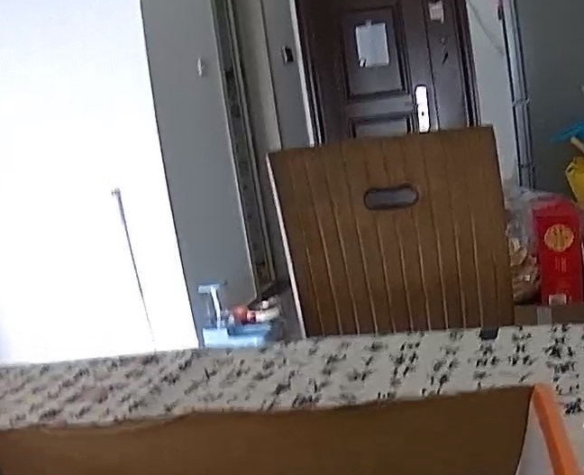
[request] How much deeper does the point at column 432, row 25 sit in the image than the point at column 177, row 445? (in m) Digits only.
[reply] 4.09
[request] Camera distance of the point at column 308, row 139? (in m) Digits only.
[reply] 4.62
[request] Is the point at column 462, row 120 at less than 3 metres from the camera?
[reply] Nope
[request] Which one is deeper in the image, the point at column 477, row 206 or the point at column 135, row 336?
[reply] point at column 135, row 336
[request] At what distance from the camera does the point at column 493, row 0 appear? (in m) Digits only.
[reply] 4.21
[request] What's the as-the-crow-flies distance from the point at column 308, row 139 to the point at column 135, row 336? (in m) Digits only.
[reply] 2.17
[request] how far is it the point at column 462, row 120 to the point at column 477, row 206
(in m) Digits only.
[reply] 3.55
